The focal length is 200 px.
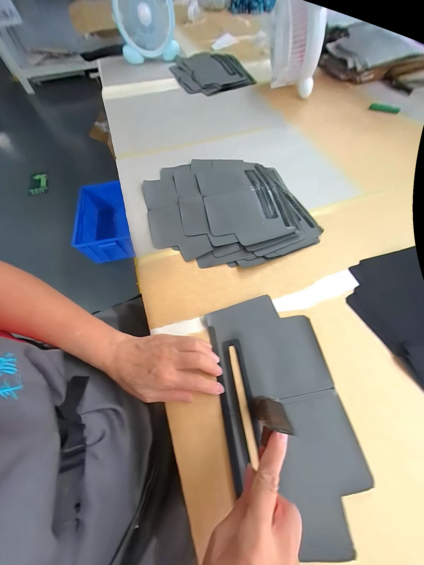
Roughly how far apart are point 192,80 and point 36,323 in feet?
3.113

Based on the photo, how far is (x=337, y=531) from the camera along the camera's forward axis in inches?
8.57

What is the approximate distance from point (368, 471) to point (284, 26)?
0.973 meters

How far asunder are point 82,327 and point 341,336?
0.383 meters

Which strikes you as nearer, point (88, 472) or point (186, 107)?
point (88, 472)

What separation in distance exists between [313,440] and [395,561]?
117mm

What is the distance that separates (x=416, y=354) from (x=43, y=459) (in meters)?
0.459

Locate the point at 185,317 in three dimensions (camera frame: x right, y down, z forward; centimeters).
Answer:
(-4.4, 5.8, 33.4)

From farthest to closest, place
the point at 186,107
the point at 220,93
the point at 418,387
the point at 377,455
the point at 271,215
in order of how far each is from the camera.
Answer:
the point at 186,107, the point at 220,93, the point at 271,215, the point at 418,387, the point at 377,455

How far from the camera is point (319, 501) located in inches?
9.07

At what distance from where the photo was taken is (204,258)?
38.7cm

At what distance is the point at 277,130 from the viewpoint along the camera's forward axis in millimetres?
555

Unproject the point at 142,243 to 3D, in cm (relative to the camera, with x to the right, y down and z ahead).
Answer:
(-14.6, -8.1, 41.8)

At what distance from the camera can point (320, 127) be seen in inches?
26.01

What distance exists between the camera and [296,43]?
54.3 cm

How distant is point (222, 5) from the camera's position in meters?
0.876

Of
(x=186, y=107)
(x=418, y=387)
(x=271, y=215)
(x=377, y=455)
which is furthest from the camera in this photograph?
(x=186, y=107)

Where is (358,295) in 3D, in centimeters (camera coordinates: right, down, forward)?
(25.7, 2.3, 35.0)

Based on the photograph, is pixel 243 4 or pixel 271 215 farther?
pixel 243 4

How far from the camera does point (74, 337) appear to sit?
0.848 ft

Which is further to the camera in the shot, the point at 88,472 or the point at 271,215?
the point at 271,215

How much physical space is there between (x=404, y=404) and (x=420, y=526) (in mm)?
121

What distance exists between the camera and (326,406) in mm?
274
